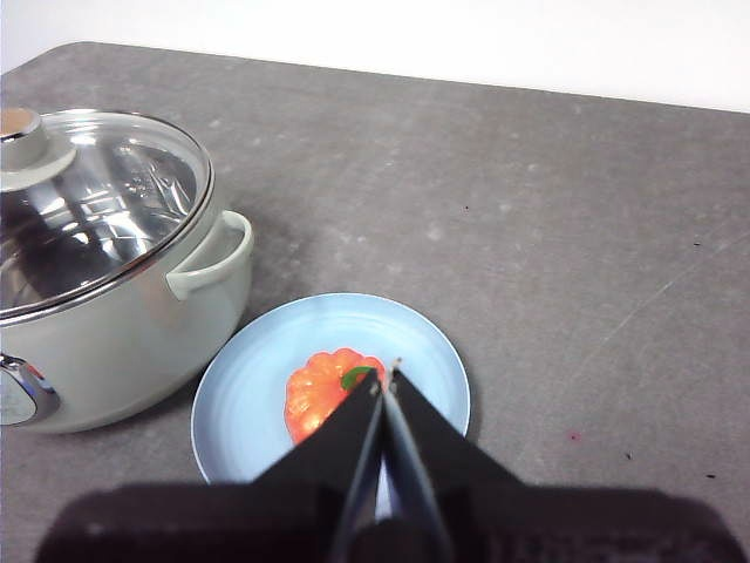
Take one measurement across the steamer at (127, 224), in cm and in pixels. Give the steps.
Physical span ≈ 24.7 cm
Opposite edges: (127, 113), (127, 418)
Span in the image = 418 - 113 = 305 px
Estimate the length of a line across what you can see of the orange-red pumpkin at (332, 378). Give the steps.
Physical span ≈ 6.6 cm
Opposite edges: (285, 415), (363, 355)
Span in the image = √((363 - 285)² + (415 - 355)²) = 98 px
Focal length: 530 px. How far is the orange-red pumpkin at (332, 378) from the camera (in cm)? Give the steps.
Distance = focal length × physical span / span in the image = 530 × 6.6 / 98 = 35.7 cm
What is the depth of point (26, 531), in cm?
34.7
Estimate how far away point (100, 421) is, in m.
0.37
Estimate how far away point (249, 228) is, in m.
0.37
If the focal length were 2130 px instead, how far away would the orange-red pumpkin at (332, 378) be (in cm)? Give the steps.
Distance = focal length × physical span / span in the image = 2130 × 6.6 / 98 = 143.4 cm
